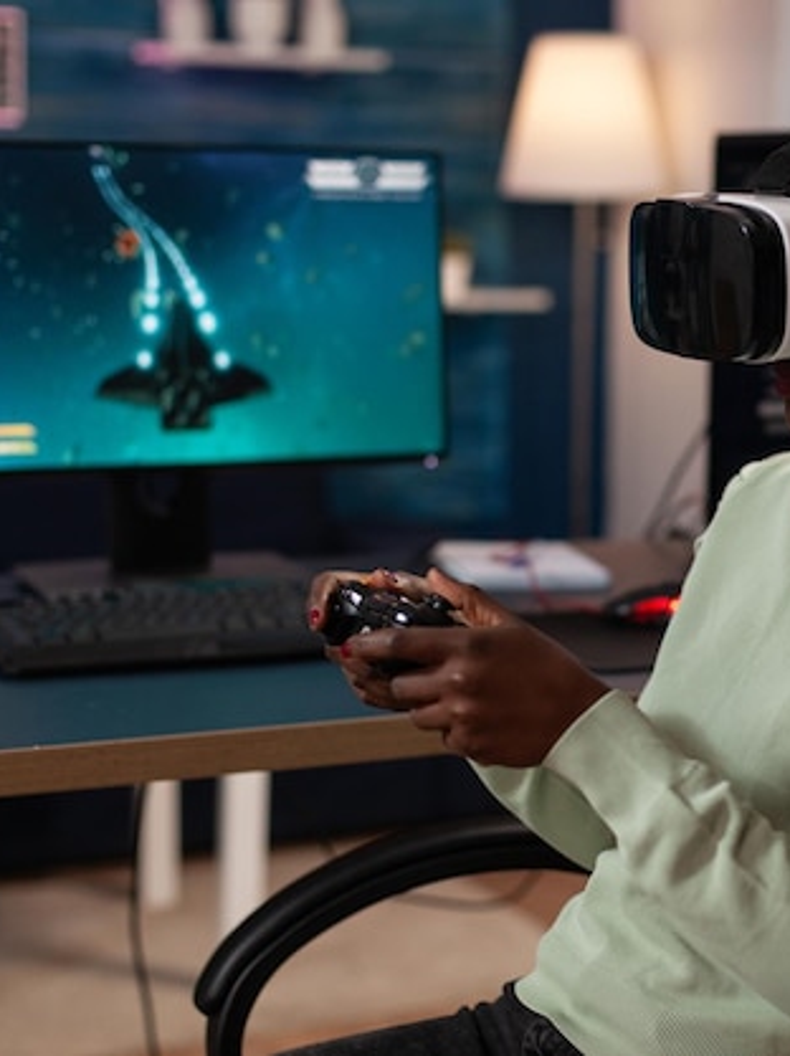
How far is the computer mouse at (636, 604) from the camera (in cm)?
215.2
